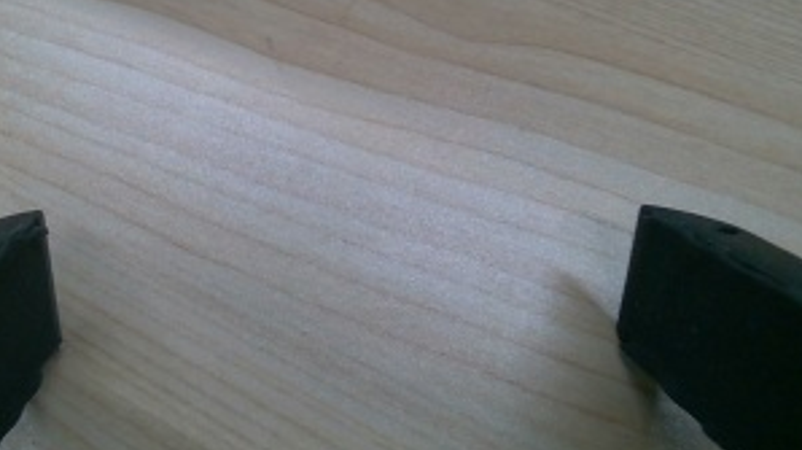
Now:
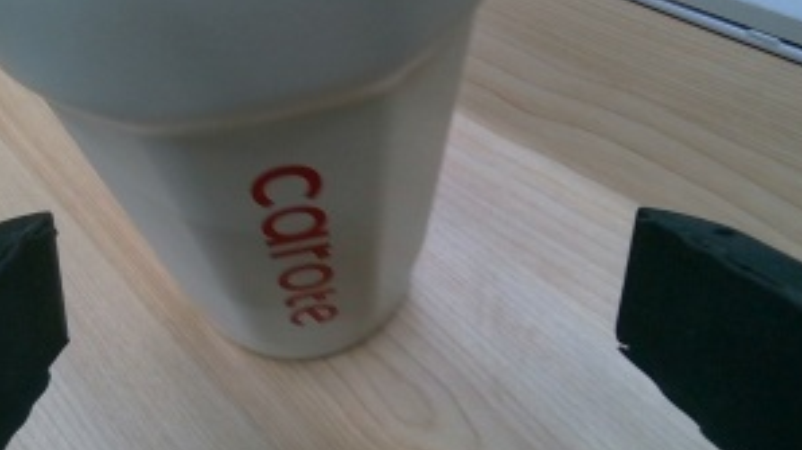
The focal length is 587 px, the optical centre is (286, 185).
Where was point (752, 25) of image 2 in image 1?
out of view
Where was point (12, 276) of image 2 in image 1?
on the gripper
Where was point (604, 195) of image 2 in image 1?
out of view
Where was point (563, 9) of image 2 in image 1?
out of view
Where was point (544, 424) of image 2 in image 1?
out of view
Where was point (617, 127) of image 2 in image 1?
out of view
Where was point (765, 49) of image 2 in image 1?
out of view
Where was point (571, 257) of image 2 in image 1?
out of view
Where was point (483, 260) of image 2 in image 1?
out of view
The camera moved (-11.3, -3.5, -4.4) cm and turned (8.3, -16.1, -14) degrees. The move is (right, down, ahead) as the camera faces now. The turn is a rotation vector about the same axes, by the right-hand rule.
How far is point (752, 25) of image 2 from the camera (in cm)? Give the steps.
In image 1: out of view, so can't triangulate
Depth ≈ 21.8 cm
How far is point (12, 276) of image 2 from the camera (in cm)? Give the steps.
In image 1: it moves with the camera, so can't triangulate
Depth ≈ 7.1 cm
